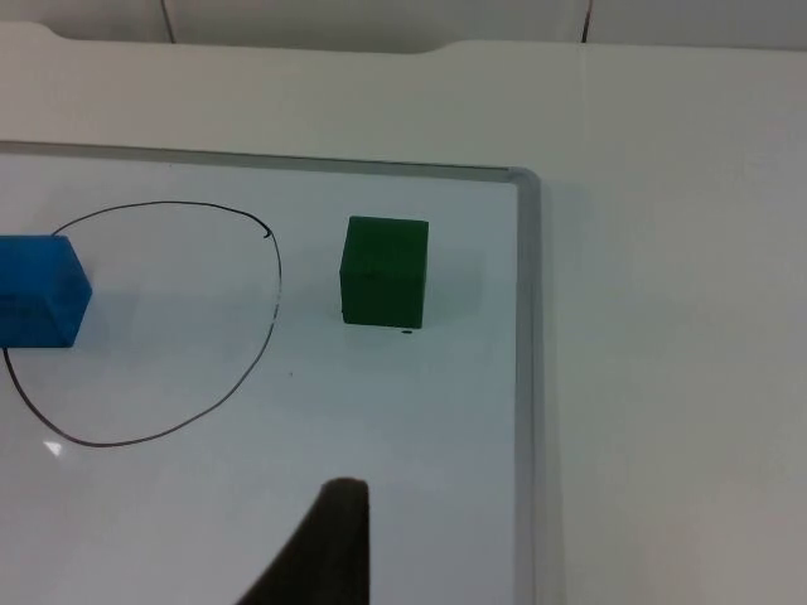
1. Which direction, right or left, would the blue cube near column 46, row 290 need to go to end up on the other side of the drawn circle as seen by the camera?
right
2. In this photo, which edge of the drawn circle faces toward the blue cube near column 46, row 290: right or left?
left
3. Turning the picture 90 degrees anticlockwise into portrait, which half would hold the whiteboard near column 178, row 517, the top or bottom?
bottom
